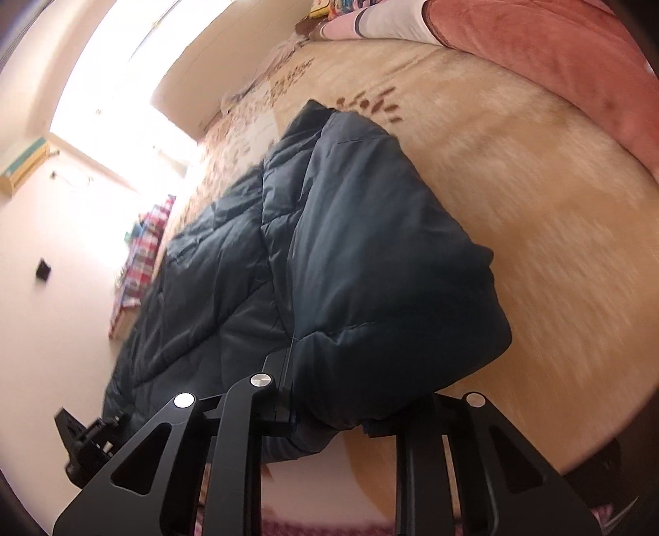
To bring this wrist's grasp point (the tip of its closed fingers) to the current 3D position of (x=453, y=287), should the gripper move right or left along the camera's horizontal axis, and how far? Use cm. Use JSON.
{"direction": "right", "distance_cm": 3.8}

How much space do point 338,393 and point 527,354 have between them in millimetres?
113

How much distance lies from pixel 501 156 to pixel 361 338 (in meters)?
0.192

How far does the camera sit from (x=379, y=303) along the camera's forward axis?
0.077 meters

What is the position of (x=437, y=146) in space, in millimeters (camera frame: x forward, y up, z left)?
(200, 116, -101)

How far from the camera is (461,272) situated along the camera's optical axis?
7.3 centimetres

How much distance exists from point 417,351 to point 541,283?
0.366ft

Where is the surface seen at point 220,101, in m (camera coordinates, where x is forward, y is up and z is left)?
(1.365, 1.179, 0.748)

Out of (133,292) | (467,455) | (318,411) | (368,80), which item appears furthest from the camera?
(133,292)

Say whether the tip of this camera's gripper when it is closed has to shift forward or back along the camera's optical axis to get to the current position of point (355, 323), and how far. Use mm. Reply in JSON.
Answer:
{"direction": "back", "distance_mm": 51}

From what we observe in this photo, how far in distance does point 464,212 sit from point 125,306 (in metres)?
1.651

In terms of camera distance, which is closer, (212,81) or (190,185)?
(190,185)

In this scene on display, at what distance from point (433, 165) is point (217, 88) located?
1806 mm

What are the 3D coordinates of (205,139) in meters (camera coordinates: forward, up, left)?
(1.298, 0.813, 0.763)

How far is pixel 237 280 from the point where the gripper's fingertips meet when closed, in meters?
0.107

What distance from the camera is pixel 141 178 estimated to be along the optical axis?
219.1 cm

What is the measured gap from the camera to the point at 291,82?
2.060 feet

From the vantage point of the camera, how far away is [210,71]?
1188mm

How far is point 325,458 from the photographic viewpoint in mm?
152

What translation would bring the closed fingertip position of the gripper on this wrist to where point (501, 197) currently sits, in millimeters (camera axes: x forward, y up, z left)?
(19, 90, -124)

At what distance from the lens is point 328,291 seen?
0.090 metres

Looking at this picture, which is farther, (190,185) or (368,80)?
(190,185)

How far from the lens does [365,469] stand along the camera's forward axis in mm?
132

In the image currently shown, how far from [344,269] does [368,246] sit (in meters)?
0.012

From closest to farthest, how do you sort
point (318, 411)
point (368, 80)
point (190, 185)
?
point (318, 411)
point (368, 80)
point (190, 185)

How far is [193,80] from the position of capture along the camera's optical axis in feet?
3.943

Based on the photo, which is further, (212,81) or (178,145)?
(178,145)
